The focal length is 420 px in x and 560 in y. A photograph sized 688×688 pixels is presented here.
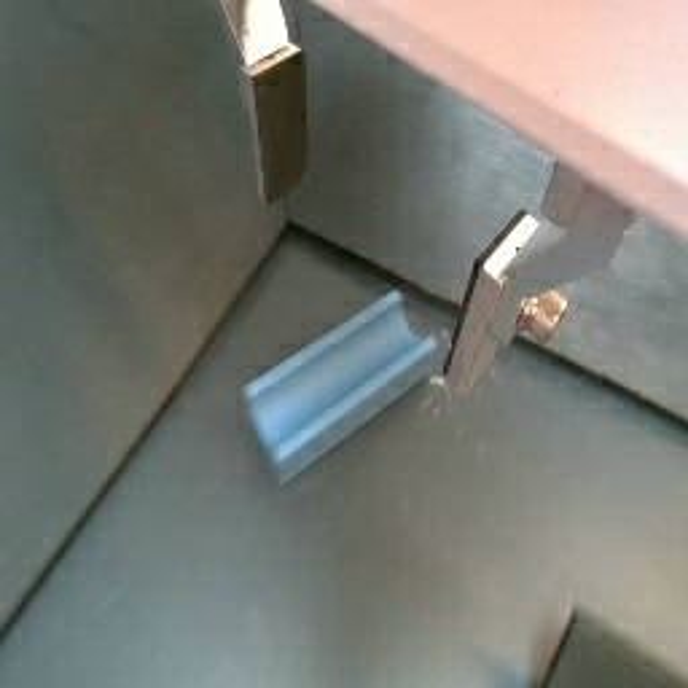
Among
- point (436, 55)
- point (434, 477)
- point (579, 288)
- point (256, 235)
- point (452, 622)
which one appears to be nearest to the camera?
point (436, 55)

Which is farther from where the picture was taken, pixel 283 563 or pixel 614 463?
pixel 614 463

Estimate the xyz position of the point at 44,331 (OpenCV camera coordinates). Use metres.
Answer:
(-0.134, -0.005, 0.191)

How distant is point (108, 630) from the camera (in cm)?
18.2

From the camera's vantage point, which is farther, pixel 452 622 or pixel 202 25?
pixel 202 25

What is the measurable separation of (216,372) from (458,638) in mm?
163

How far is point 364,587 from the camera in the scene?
0.195 metres

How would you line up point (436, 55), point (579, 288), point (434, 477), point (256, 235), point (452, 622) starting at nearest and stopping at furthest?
1. point (436, 55)
2. point (452, 622)
3. point (434, 477)
4. point (579, 288)
5. point (256, 235)

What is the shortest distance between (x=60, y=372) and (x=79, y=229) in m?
0.053

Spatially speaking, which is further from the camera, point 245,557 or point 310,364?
point 310,364

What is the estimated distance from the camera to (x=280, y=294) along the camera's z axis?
27.8 cm

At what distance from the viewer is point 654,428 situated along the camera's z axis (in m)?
0.241

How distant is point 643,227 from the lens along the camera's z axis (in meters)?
0.235

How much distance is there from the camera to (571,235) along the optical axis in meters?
0.093

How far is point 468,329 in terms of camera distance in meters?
0.123

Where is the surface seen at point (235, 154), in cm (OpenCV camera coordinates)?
(-6.5, -9.3, 27.1)

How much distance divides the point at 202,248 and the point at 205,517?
0.382 ft

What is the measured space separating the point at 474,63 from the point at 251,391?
0.562 ft

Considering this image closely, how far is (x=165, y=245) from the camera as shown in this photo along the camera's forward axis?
9.22 inches

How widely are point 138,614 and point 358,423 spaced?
4.90 inches

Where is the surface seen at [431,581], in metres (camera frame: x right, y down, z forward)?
(0.045, 0.083, 0.197)

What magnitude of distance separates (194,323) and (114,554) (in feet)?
0.324

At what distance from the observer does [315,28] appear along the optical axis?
285 mm
